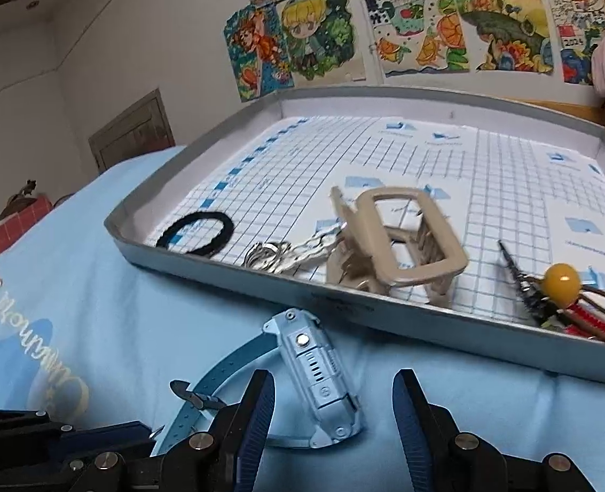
Question: How far off is the grey tray at pixel 434,330 from whoever took this picture? (Unit: cm) No need to be exact.
Answer: The camera is 11 cm from the grey tray at pixel 434,330.

Question: How far off is point 183,294 from whoever took this picture? (Unit: cm) No need to be exact.
Answer: The camera is 19 cm from point 183,294.

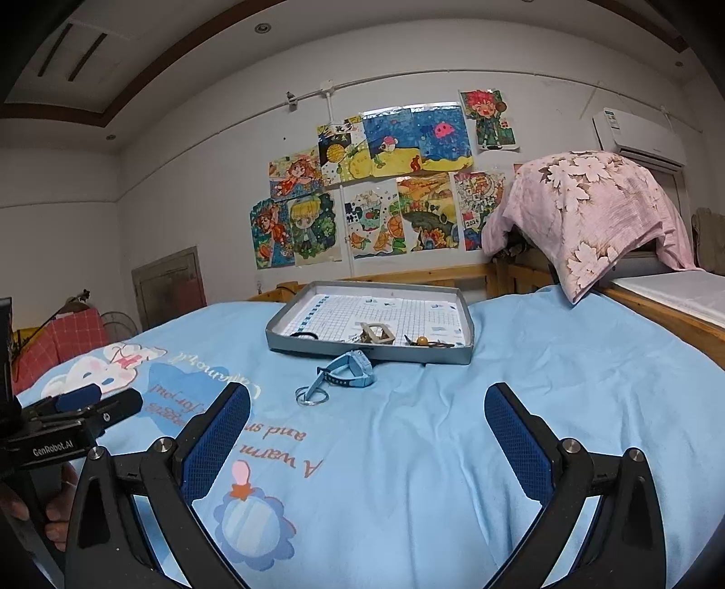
Question: How far off is the light blue watch at pixel 351,370 from whoever took this picture? (Unit: cm) No need to be exact.
Answer: The camera is 42 cm from the light blue watch at pixel 351,370.

Question: How far off is the blue bedspread at pixel 543,384 from whoever took this picture? (Unit: cm) No need to be exact.
Answer: The camera is 25 cm from the blue bedspread at pixel 543,384.

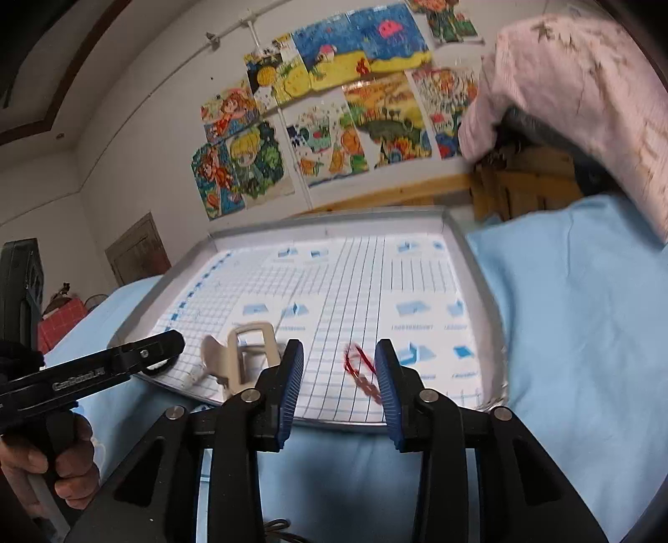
Question: How far off is point 528,299 from whoever took this picture? (Unit: cm) No need to be exact.
Answer: The camera is 15 cm from point 528,299.

Question: How far off is point 303,450 from whoever took this picture? (Unit: cm) No need to be exact.
Answer: The camera is 13 cm from point 303,450.

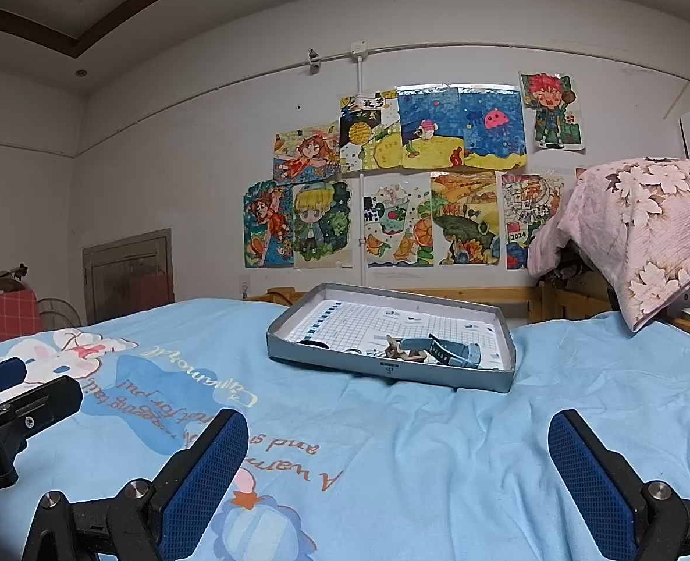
Question: How far off is the pink flowered cloth at pixel 671,226 from whoever took this picture? (Unit: cm) No need to be exact.
Answer: The camera is 43 cm from the pink flowered cloth at pixel 671,226.

Question: How far off is the shallow grey tray at pixel 322,359 from whoever took this picture? (Unit: cm) No need to be exact.
Answer: The camera is 48 cm from the shallow grey tray at pixel 322,359.

